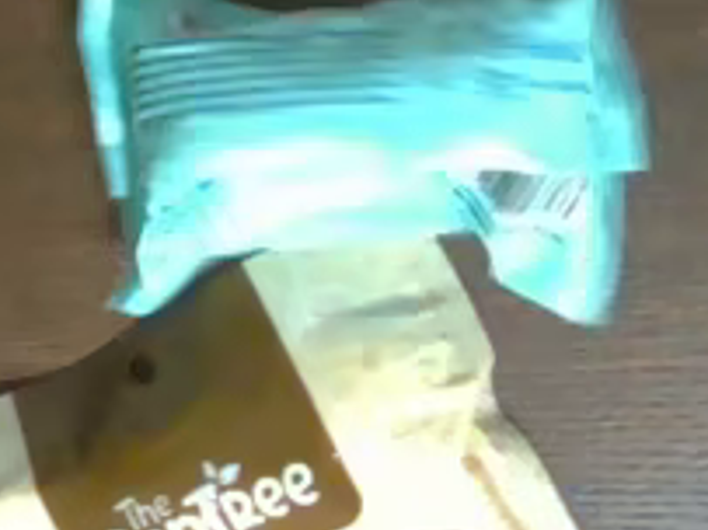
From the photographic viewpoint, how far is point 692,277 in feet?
0.917

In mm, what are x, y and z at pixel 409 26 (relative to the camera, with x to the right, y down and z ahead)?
(10, -46, 223)

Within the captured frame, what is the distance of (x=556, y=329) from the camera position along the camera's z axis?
281 mm

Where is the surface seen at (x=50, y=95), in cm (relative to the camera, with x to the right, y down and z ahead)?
(-7.6, -4.3, 27.6)

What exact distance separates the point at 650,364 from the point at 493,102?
90mm

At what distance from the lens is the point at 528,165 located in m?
0.226

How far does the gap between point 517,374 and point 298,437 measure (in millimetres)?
56

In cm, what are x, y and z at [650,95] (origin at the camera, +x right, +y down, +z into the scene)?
(6.6, -3.9, 27.5)

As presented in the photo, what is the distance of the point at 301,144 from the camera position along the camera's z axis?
22.0cm

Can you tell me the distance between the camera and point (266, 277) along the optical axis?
0.274 m

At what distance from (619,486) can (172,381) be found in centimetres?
10.8

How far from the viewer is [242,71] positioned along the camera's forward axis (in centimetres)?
21.8

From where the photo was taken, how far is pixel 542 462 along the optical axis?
285mm

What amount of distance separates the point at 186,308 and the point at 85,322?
2.7 cm

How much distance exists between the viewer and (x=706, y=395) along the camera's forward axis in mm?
282

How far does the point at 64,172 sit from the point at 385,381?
0.094 m

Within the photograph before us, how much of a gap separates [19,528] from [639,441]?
0.149 m

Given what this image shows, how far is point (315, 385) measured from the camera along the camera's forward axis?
0.267 metres
